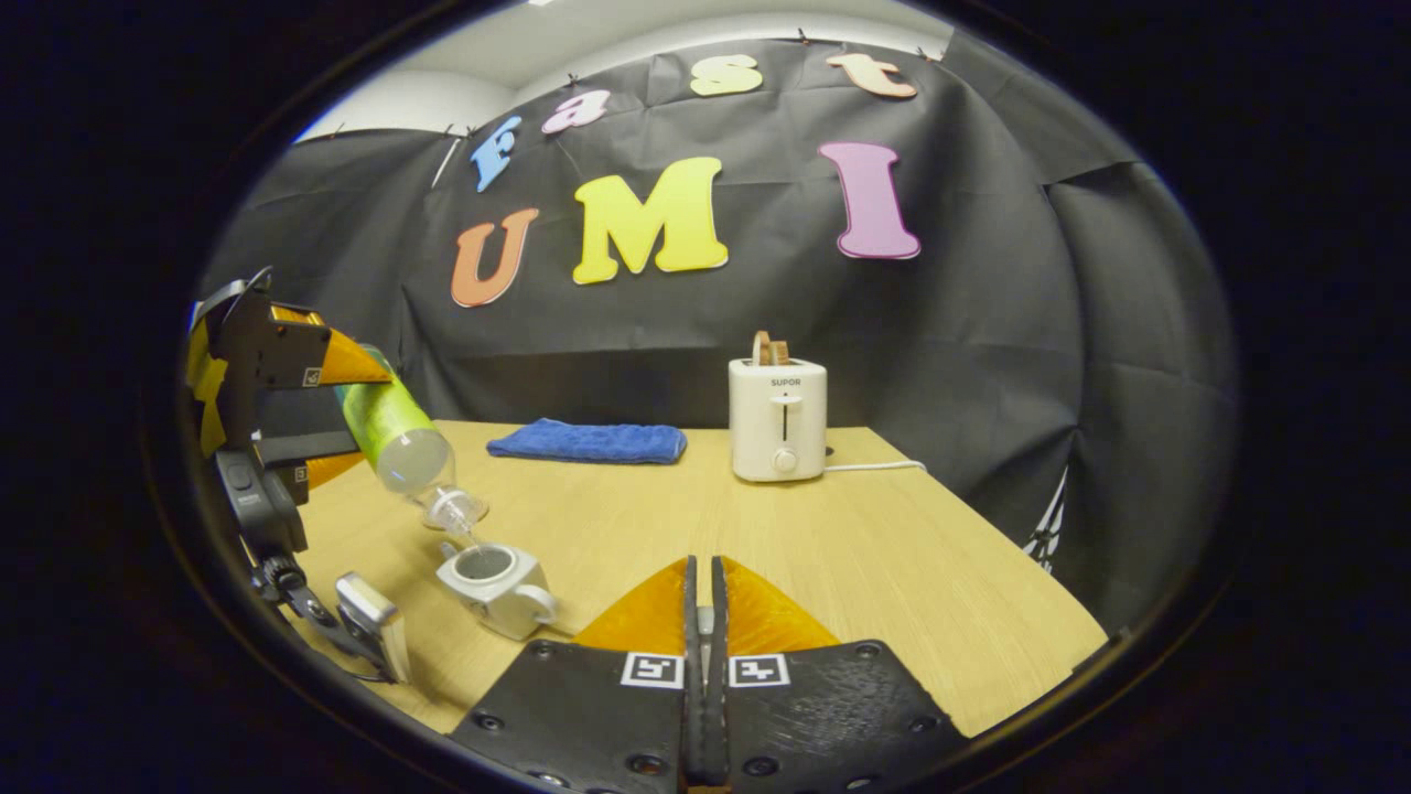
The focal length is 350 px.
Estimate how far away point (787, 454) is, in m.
0.424
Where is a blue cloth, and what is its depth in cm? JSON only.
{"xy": [551, 439], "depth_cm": 59.1}
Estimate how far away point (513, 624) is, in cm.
15.0
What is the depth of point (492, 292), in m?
0.739
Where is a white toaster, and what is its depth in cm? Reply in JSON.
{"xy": [776, 389], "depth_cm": 41.6}
